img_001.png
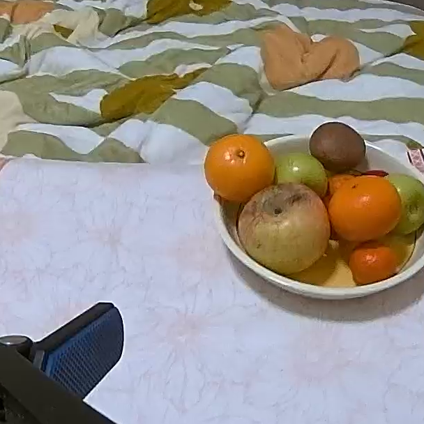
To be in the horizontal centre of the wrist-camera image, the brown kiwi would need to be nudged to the left.
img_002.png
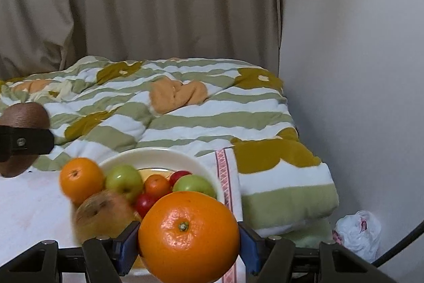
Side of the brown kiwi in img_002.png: left.
